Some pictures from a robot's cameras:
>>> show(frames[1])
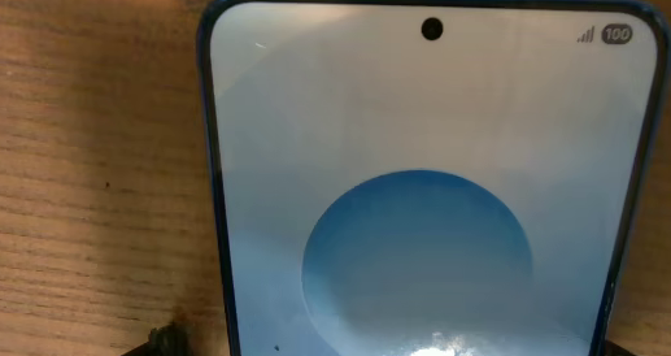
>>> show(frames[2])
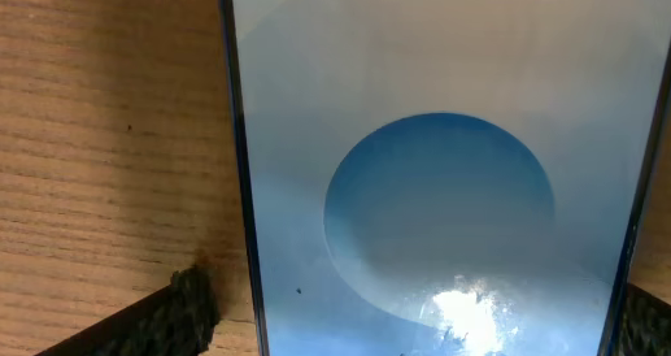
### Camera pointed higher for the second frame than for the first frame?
No.

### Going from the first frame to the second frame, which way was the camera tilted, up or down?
Down.

